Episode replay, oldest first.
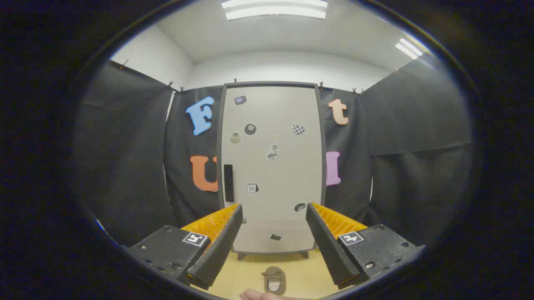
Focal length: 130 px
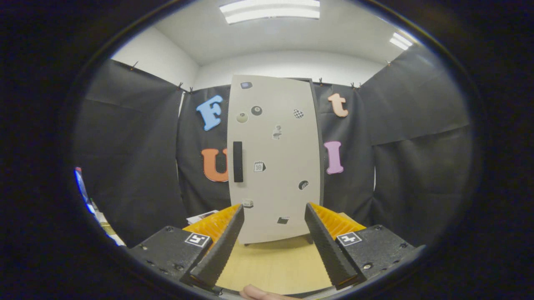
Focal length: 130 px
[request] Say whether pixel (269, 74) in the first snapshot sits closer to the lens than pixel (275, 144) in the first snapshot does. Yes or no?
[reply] No.
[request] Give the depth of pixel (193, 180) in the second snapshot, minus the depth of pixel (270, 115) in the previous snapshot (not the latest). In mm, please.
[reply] 467 mm.
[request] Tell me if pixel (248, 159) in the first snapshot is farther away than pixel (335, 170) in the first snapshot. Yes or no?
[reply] No.
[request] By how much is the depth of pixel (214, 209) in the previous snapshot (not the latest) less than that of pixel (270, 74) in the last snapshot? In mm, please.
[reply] 477 mm.
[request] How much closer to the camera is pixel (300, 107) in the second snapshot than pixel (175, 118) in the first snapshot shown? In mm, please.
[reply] 520 mm.
